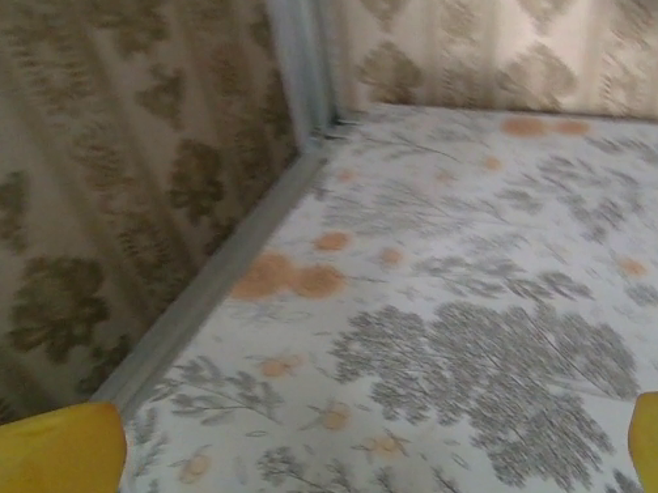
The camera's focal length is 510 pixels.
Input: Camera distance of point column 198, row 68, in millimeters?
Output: 392 mm.
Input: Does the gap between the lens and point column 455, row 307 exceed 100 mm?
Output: Yep.
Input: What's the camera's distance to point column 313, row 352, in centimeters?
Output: 28.6 cm.
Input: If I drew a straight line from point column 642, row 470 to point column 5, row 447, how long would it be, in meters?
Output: 0.104 m.
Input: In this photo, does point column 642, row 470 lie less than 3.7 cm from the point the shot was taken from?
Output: Nope.
